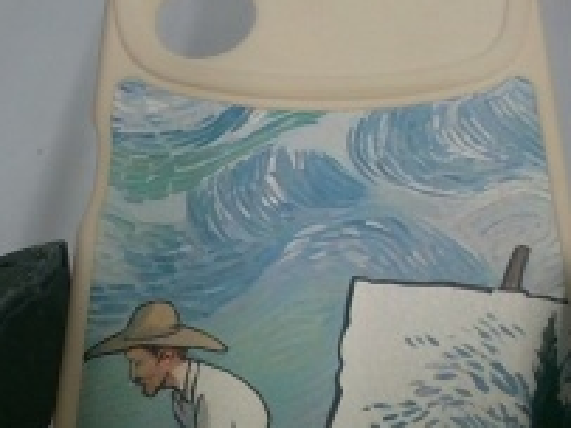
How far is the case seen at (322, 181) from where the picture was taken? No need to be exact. 9 centimetres
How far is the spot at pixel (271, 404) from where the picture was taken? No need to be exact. 8 centimetres
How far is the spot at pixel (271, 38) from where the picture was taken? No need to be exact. 10 centimetres
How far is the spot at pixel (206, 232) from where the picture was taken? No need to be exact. 9 centimetres
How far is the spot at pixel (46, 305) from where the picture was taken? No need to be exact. 8 centimetres
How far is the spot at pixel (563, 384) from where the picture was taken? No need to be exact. 8 centimetres
